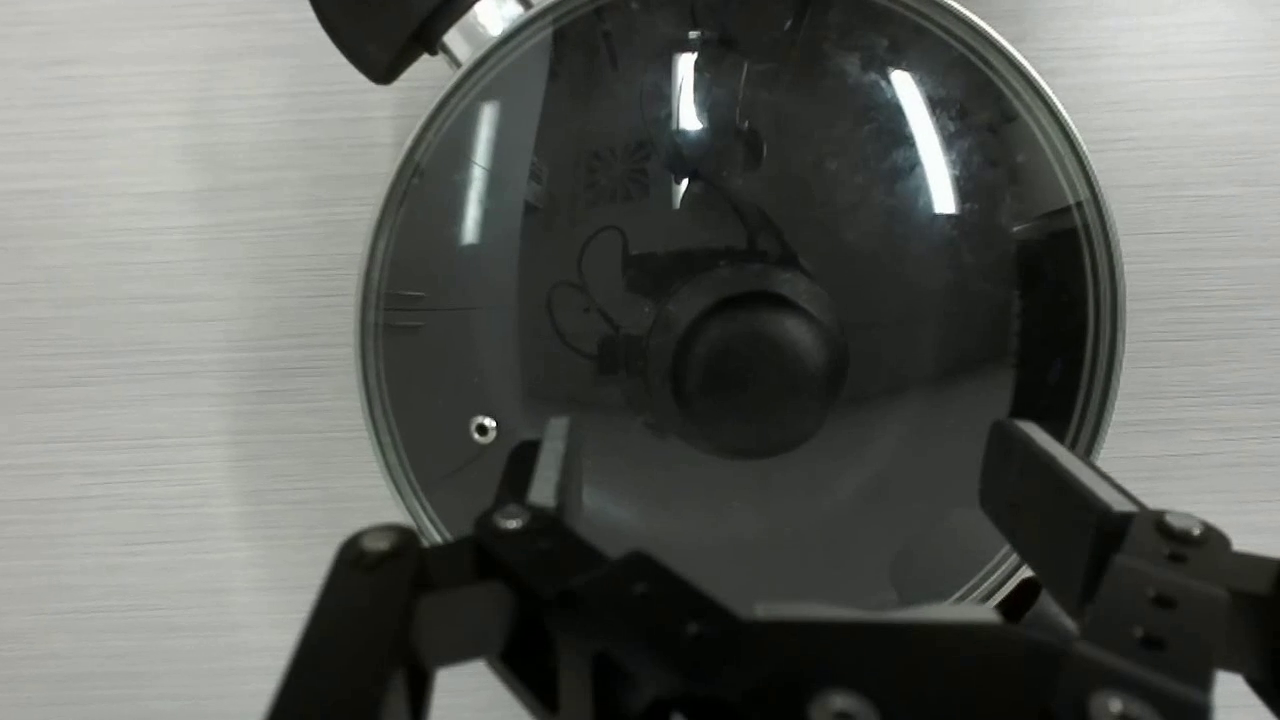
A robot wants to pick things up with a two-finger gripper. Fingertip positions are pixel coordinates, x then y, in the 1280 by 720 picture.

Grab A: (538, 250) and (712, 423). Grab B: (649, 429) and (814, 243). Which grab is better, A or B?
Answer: B

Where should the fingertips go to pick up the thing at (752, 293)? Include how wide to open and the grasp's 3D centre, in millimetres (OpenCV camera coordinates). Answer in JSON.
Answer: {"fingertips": [[617, 385], [868, 307]], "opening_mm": 82, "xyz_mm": [30, -5, 230]}

